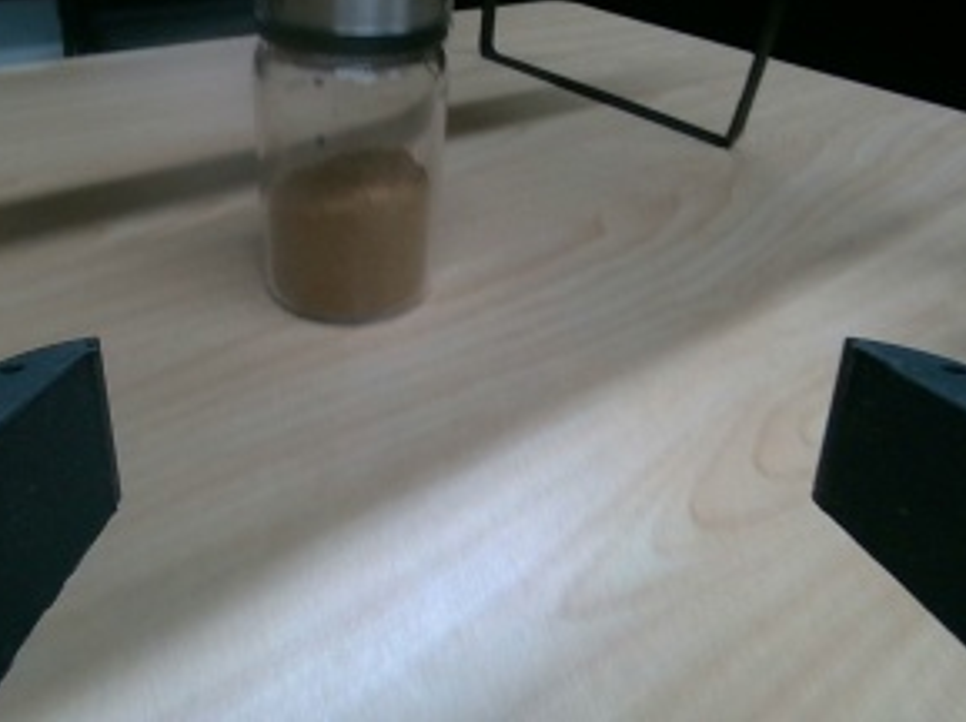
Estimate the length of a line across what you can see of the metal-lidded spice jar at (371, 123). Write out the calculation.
Actual span ≈ 4.7 cm
Edges: (255, 123), (446, 123)
Span in the image = 446 - 255 = 191 px
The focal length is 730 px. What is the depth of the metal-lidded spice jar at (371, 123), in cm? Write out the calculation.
Distance = focal length * actual span / span in the image = 730 * 4.7 / 191 = 18.0 cm
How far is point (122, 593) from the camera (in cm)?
11.8
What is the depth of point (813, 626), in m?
0.12
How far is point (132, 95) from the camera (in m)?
0.35
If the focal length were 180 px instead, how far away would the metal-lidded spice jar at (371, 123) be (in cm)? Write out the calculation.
Distance = focal length * actual span / span in the image = 180 * 4.7 / 191 = 4.4 cm
